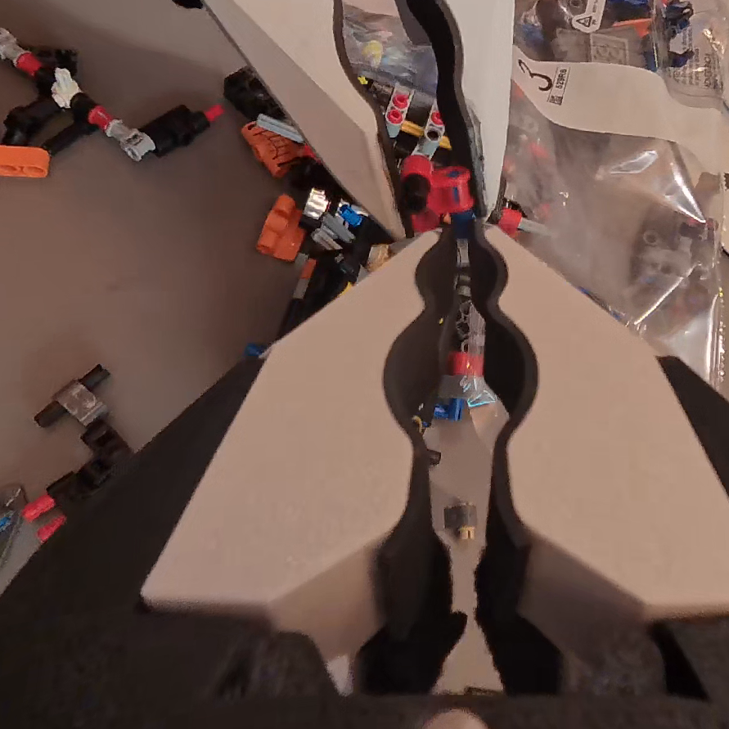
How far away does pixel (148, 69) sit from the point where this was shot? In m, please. 0.276
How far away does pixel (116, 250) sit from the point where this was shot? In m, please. 0.249
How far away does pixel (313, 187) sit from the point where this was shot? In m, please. 0.256
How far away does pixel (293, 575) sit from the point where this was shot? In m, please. 0.070
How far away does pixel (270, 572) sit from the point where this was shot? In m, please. 0.071
